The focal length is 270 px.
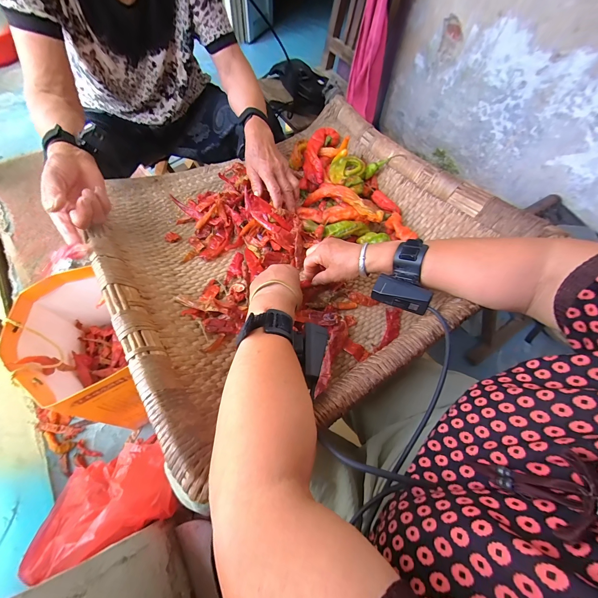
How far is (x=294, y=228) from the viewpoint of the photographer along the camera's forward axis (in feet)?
1.638

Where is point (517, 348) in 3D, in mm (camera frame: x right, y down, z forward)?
(655, 148, 816)

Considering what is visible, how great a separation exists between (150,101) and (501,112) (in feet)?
3.023

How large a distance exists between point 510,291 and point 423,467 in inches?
8.28

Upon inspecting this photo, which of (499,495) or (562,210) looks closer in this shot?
(499,495)

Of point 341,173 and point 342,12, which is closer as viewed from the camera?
point 341,173

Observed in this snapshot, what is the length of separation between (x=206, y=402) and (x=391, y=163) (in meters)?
0.566

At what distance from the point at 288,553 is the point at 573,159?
99.4 cm

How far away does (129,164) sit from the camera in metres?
0.781

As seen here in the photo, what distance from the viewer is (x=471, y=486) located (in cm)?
21.9

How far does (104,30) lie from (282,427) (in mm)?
795

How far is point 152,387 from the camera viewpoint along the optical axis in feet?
0.875

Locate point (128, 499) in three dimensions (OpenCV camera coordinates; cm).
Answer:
(-29.7, 34.8, 47.2)

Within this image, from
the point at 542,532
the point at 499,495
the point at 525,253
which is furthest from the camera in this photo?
the point at 525,253

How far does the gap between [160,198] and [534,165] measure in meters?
0.949

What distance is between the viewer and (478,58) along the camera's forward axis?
72.7 centimetres

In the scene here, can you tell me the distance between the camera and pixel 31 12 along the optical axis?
0.443 meters

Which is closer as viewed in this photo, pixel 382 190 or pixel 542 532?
pixel 542 532

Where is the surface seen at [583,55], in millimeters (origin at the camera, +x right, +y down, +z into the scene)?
(609, -521, 582)

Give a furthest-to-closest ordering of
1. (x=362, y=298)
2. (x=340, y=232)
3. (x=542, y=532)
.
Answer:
1. (x=340, y=232)
2. (x=362, y=298)
3. (x=542, y=532)

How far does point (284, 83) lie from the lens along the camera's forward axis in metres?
0.927

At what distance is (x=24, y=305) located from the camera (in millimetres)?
524

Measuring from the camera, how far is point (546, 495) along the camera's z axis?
0.175 metres
